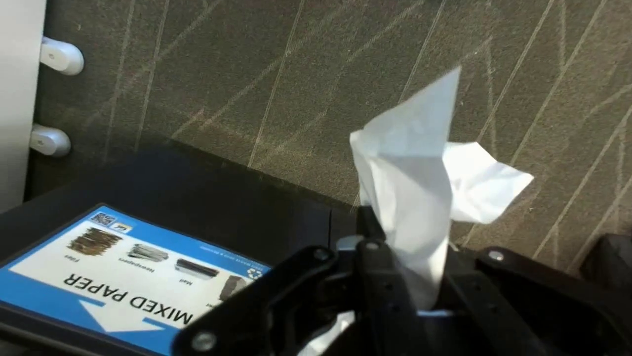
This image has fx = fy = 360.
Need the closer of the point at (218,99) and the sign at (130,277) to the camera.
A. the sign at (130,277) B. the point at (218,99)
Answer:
A.
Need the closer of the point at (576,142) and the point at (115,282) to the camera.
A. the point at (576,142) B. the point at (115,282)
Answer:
B.
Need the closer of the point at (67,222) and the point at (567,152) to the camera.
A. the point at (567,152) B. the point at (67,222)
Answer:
B.
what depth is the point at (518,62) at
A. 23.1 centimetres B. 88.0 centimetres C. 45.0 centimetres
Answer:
B.
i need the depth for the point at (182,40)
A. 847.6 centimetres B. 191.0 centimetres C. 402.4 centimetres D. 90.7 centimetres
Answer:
D.
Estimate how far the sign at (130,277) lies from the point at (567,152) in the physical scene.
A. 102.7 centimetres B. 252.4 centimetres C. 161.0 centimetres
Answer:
A.
